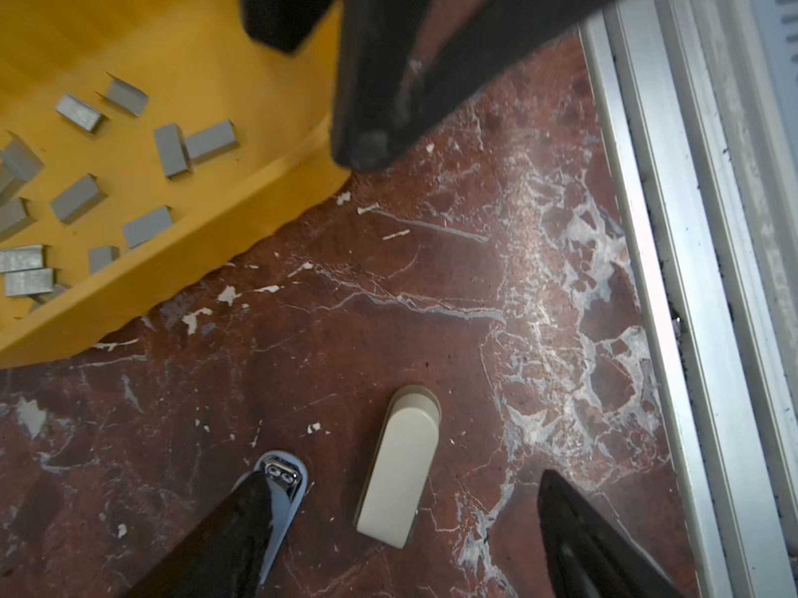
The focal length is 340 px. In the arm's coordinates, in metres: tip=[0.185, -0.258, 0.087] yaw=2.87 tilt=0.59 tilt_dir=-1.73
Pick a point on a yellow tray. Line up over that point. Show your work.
Yellow tray: pixel (15, 53)
Going straight down, the gripper lands at: (409, 443)
Gap right in the picture ~ -0.210 m
Gap up in the picture ~ 0.184 m
Picture right, in the arm's axes = (cos(yaw), sin(yaw)) = (cos(2.87), sin(2.87)) = (-0.963, 0.268)
Picture up, in the arm's axes = (-sin(yaw), cos(yaw)) = (-0.268, -0.963)
Move = gap right * picture right + gap up * picture up = -0.210 * (-0.963, 0.268) + 0.184 * (-0.268, -0.963) = (0.153, -0.233) m
Target = tip + move = (0.185, -0.258) + (0.153, -0.233) = (0.338, -0.491) m
Length of the move = sqrt(0.153**2 + (-0.233)**2) = 0.279 m
Lined up before moving (within 0.02 m)? 0.279 >= 0.02, so no
